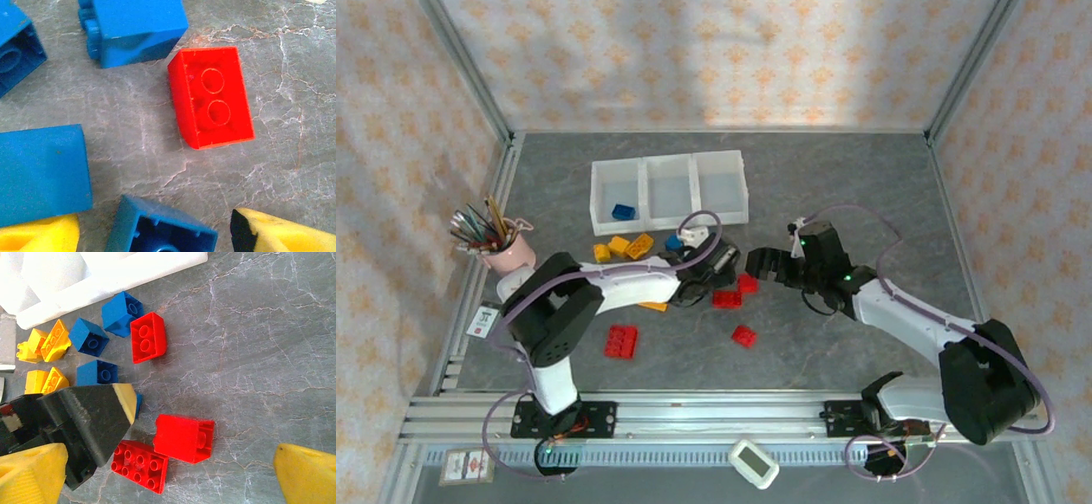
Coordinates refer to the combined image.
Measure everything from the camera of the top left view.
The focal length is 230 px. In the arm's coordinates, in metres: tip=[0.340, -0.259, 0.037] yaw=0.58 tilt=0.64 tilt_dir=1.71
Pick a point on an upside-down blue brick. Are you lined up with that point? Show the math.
Upside-down blue brick: at (162, 248)
Where the gripper would land, going straight down: (153, 220)
Error right in the picture ≈ -0.001 m
Error up in the picture ≈ -0.007 m
Picture right, in the arm's axes = (cos(yaw), sin(yaw)) = (cos(0.58), sin(0.58)) = (0.836, 0.548)
Picture up, in the arm's axes = (-sin(yaw), cos(yaw)) = (-0.548, 0.836)
Move = error right · picture right + error up · picture up = -0.001 · (0.836, 0.548) + (-0.007) · (-0.548, 0.836) = (0.003, -0.006) m
Target = tip + move = (0.340, -0.259) + (0.003, -0.006) = (0.343, -0.265) m
Length of the move = √(0.003² + (-0.006)²) = 0.007 m
Lined up (within 0.02 m)? 0.007 < 0.02, so yes
